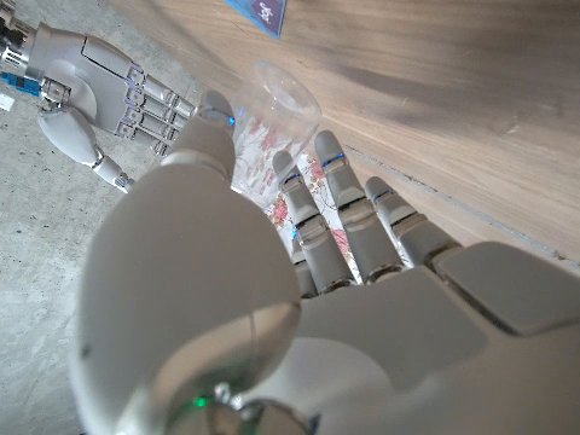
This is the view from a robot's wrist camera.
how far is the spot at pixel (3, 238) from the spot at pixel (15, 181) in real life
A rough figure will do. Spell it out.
sixteen centimetres
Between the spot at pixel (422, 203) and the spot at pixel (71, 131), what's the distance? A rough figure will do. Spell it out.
forty-five centimetres
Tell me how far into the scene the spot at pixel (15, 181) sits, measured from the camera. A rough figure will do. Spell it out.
sixty-four centimetres
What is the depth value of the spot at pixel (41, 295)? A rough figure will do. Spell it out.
eighty-one centimetres
